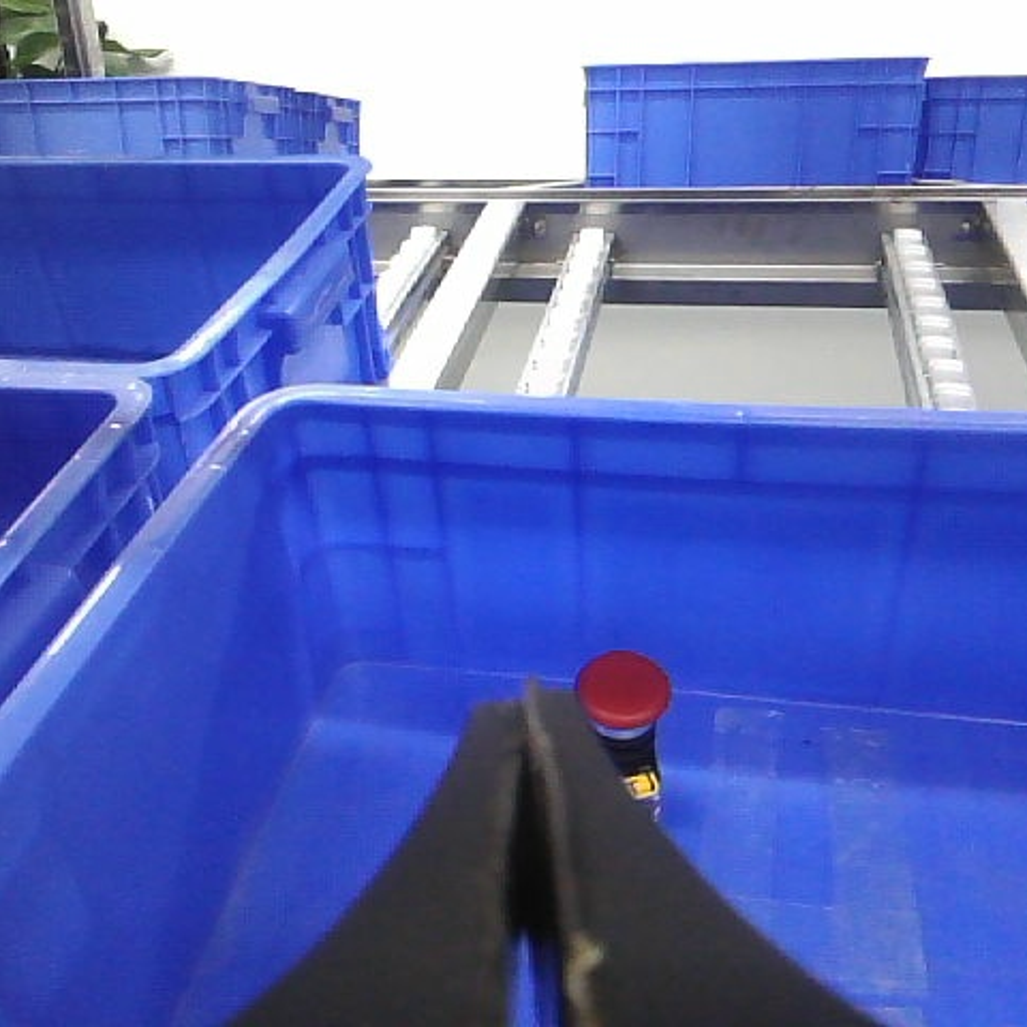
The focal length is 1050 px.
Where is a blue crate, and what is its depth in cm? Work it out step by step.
Location: (775, 123)
Opposite edges: (589, 126), (919, 120)
Size in the image = √((919 − 589)² + (126 − 120)²) = 330 px
Real size ≈ 40.1 cm
Depth = focal length × real size ÷ size in the image = 1050 × 40.1 ÷ 330 = 127.6 cm
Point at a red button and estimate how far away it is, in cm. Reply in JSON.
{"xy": [623, 685], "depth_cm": 41.9}
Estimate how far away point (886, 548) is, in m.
0.439
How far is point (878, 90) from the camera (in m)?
1.272
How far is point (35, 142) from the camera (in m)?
1.532
